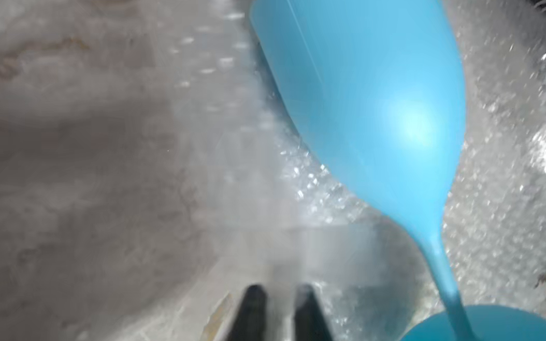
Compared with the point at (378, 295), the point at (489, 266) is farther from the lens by 0.053 m.
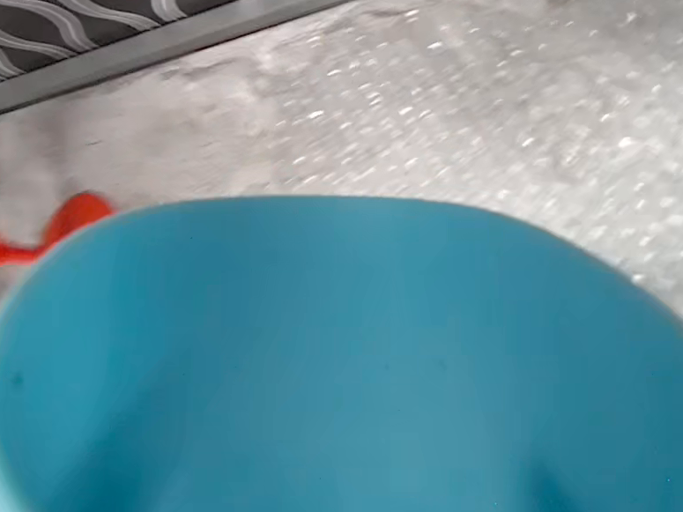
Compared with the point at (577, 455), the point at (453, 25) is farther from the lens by 0.155 m.
